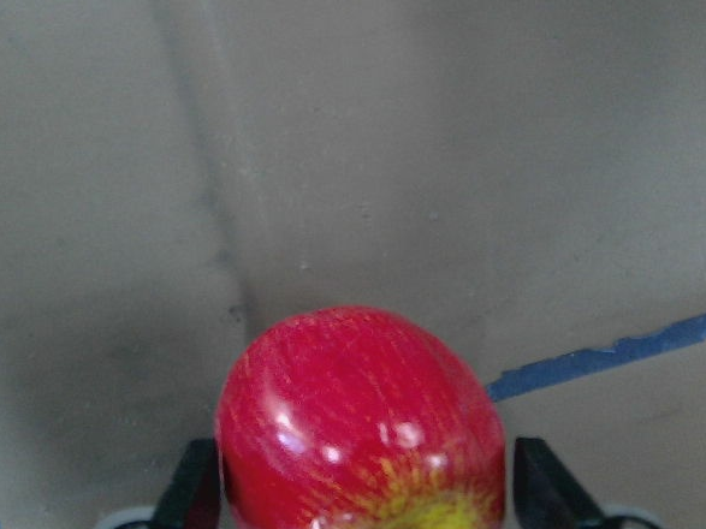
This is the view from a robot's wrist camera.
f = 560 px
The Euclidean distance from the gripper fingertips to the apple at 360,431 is 4cm.
